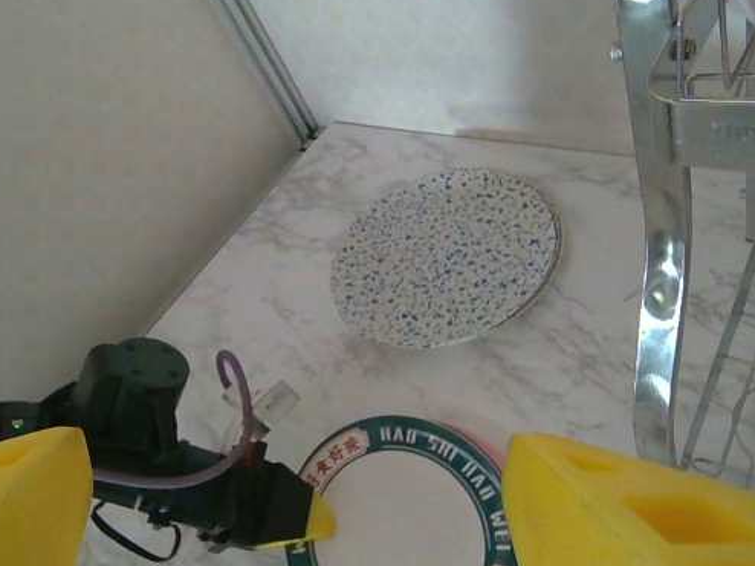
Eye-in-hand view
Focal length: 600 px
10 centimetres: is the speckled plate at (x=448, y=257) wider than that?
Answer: yep
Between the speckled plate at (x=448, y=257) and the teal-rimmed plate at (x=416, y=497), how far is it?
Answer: approx. 25.6 centimetres
